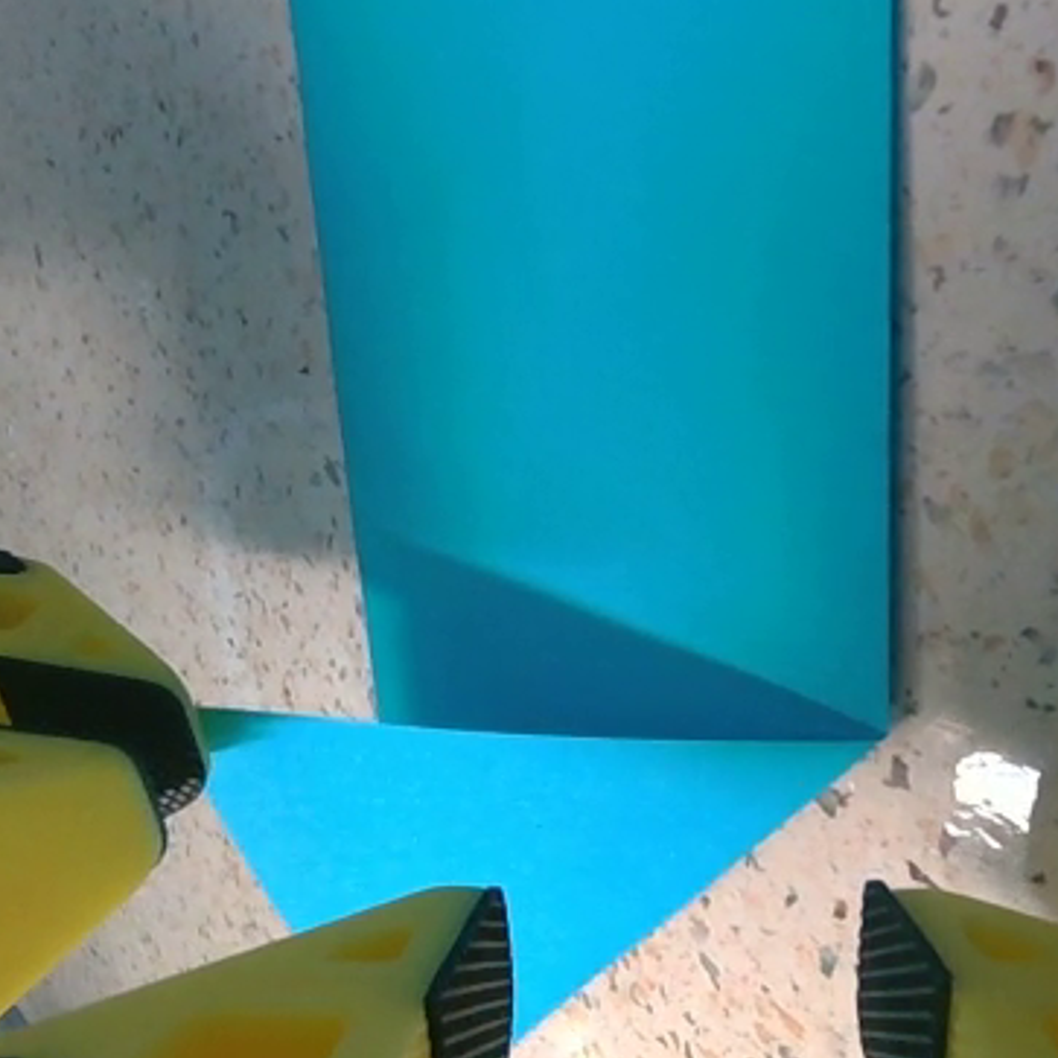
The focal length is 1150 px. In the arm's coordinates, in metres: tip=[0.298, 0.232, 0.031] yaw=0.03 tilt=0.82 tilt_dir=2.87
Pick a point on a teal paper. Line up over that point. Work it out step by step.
Teal paper: pixel (601, 835)
Where the gripper would land: (867, 835)
Offset right in the picture ≈ -0.040 m
Offset up in the picture ≈ -0.015 m
Picture right, in the arm's axes = (cos(yaw), sin(yaw)) = (cos(0.03), sin(0.03)) = (1.000, 0.030)
Picture up, in the arm's axes = (-sin(yaw), cos(yaw)) = (-0.030, 1.000)
Move = offset right × picture right + offset up × picture up = -0.040 × (1.000, 0.030) + (-0.015) × (-0.030, 1.000) = (-0.040, -0.016) m
New position = tip + move = (0.298, 0.232) + (-0.040, -0.016) = (0.258, 0.216) m
Distance to move = √((-0.040)² + (-0.016)²) = 0.043 m
Lined up before moving (within 0.02 m)? 0.043 ≥ 0.02, so no
